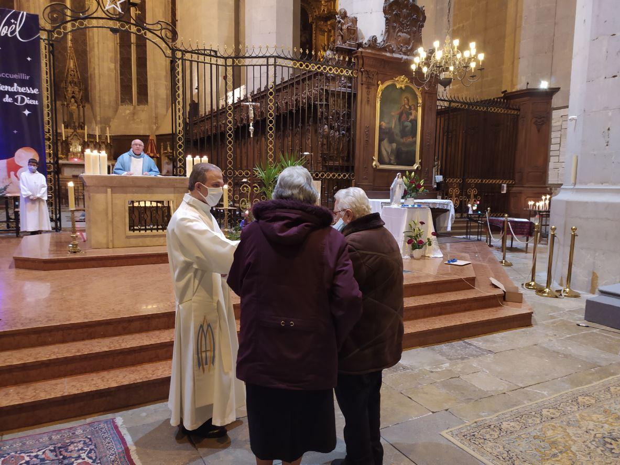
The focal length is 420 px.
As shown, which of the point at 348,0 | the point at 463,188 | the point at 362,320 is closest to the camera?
the point at 362,320

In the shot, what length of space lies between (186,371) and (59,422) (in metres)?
1.13

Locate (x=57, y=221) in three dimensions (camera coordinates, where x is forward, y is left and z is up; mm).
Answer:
(9473, 5637, 246)

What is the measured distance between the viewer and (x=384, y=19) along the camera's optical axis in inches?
436

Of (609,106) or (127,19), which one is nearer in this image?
(609,106)

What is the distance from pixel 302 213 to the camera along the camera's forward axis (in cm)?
179

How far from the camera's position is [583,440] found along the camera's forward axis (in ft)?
9.36

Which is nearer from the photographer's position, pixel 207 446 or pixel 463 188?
pixel 207 446

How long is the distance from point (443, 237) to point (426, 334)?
7335 millimetres

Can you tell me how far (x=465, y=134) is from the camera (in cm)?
1414

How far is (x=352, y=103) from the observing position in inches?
413

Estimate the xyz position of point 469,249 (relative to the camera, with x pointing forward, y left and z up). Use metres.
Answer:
(9.47, -3.57, -0.39)

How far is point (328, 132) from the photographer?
1038 cm

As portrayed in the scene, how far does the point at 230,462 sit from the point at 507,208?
14.5 meters

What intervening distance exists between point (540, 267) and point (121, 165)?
8154mm

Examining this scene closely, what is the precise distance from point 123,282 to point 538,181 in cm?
1373

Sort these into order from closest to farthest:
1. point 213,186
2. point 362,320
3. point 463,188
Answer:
point 362,320 < point 213,186 < point 463,188

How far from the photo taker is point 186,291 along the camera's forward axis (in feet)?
8.37

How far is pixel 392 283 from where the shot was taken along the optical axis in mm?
2220

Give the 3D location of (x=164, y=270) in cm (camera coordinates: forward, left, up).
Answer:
(572, 196, -52)

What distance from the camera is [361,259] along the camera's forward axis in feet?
6.98

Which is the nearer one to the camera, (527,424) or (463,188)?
(527,424)

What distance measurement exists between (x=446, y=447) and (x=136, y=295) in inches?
129
